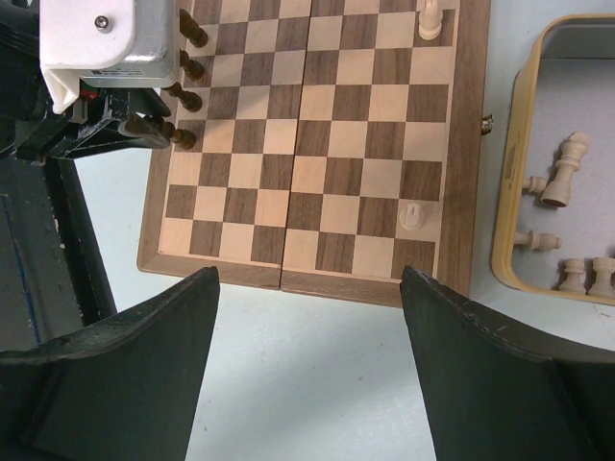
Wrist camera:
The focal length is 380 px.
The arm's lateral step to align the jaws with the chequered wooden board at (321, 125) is 0.9 centimetres right.
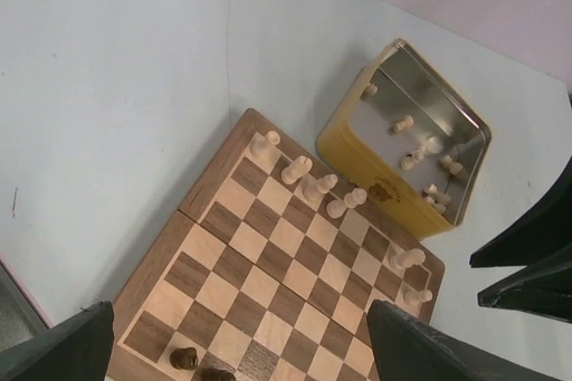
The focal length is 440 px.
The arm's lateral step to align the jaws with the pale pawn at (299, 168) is 5.4 centimetres right.
